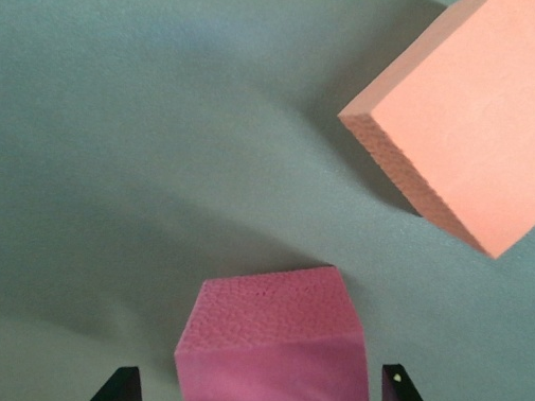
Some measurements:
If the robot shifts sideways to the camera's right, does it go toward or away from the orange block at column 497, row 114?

toward

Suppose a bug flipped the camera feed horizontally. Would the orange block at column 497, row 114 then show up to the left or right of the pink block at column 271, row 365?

left

